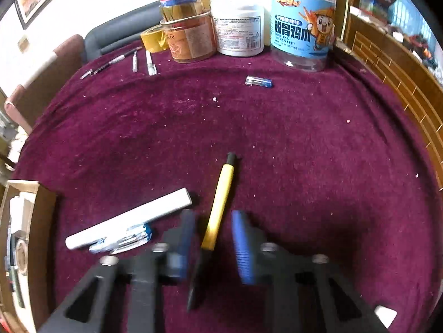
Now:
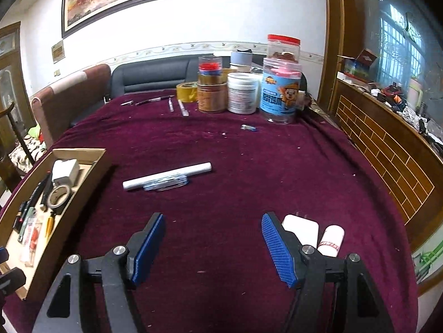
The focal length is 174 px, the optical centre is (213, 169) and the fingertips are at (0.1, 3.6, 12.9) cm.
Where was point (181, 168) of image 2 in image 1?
[138, 209]
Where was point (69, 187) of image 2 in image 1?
[26, 244]
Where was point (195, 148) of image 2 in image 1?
[164, 142]
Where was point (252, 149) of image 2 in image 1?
[269, 131]
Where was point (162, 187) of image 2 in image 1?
[115, 248]
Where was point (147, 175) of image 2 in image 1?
[94, 225]
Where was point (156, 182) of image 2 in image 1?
[103, 242]
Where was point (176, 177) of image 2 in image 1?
[130, 231]
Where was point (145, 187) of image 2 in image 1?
[92, 250]
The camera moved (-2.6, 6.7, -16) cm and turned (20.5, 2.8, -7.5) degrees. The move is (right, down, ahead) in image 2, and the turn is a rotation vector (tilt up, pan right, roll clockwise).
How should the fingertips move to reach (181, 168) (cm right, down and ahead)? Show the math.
Same point in image 1: (138, 209)
Lens distortion: small
With the camera's turn undone = (138, 209) rotated by (-20.5, -2.8, 7.5) degrees = (105, 272)
Shift in y = 272 - 168 = 104 px
Pixels from centre = 272 - 169 = 103 px
Depth = (focal length · move down - pixels from centre · move ahead) / shift = (174 · 6.7 - 103 · (-16)) / 104 = (1165.8 - (-1648)) / 104 = 2813.8 / 104 = 27.1 cm
Right of the camera = (x - centre x) · depth / focal length = (181 - 213) · 27.1 / 174 = -5.0 cm
Down from the camera = (y - centre y) · depth / focal length = (168 - 169) · 27.1 / 174 = -0.2 cm
Offset = (right, down, depth) - fingertips = (-5.0, -0.2, 27.1) - (0.1, 3.6, 12.9) = (-5.1, -3.8, 14.2) cm
Between the fingers? no
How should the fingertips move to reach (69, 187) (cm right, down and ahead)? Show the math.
Same point in image 1: (26, 244)
Lens distortion: too large to triangulate
Depth by eye ≈ 21.8 cm
Right of the camera ≈ -24.3 cm
Down from the camera ≈ 3.1 cm
Offset = (right, down, depth) - fingertips = (-24.3, 3.1, 21.8) - (0.1, 3.6, 12.9) = (-24.4, -0.5, 8.9) cm
Between the fingers? no
